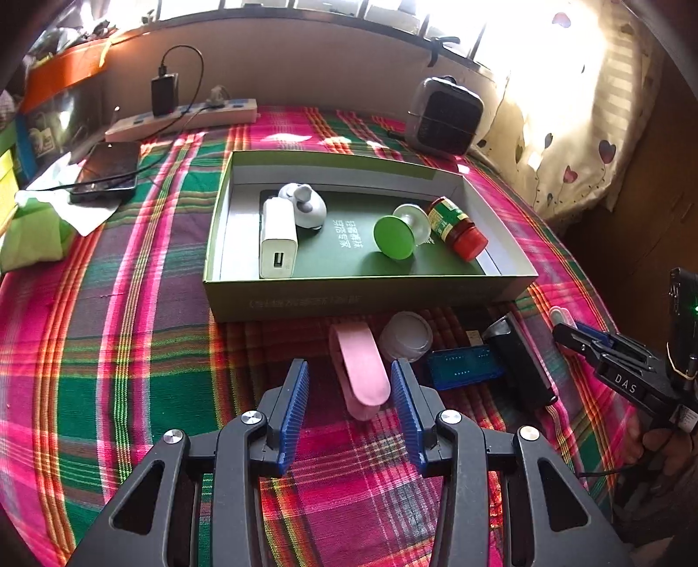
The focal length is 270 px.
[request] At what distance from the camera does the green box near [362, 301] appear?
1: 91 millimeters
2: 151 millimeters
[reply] 2
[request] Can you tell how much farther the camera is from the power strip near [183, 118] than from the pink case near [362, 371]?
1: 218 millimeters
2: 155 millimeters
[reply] 2
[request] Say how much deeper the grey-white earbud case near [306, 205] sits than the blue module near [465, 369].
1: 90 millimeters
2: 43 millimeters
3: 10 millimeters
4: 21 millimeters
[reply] 2
